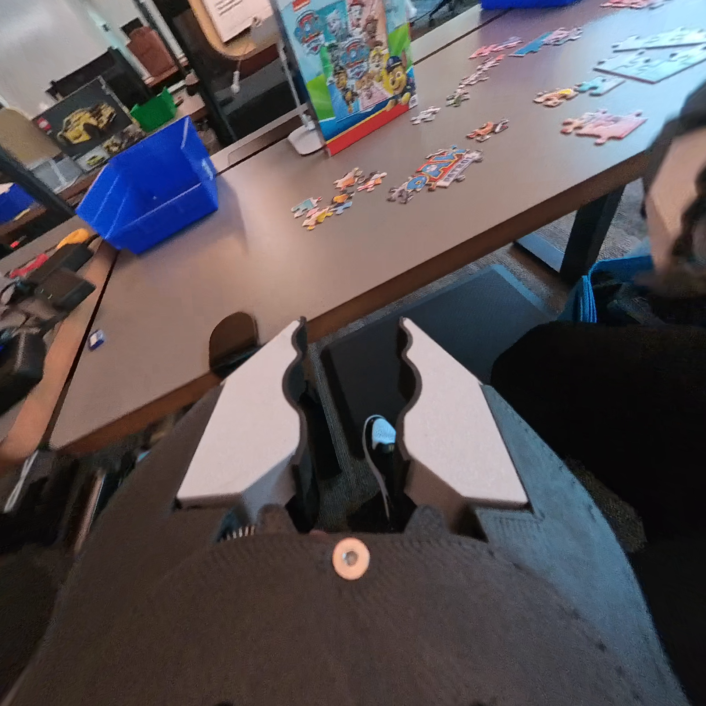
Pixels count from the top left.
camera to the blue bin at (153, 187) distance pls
around 72 centimetres
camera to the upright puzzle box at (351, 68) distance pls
around 45 centimetres
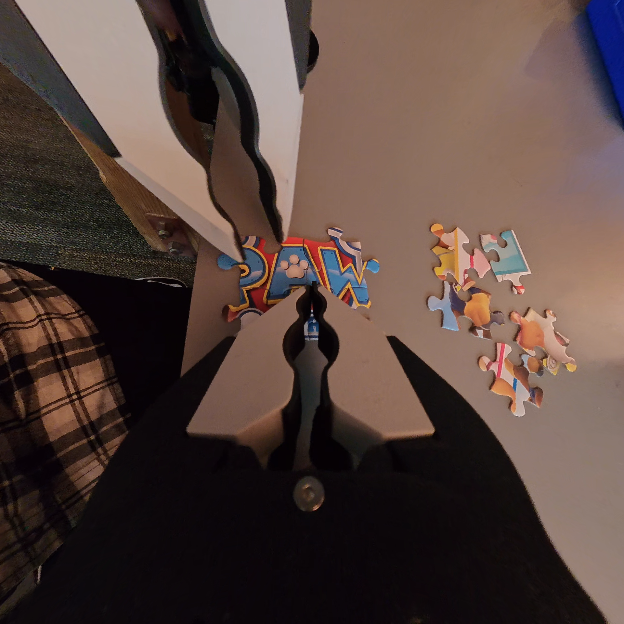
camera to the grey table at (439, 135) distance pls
around 21 centimetres
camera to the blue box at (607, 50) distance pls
around 29 centimetres
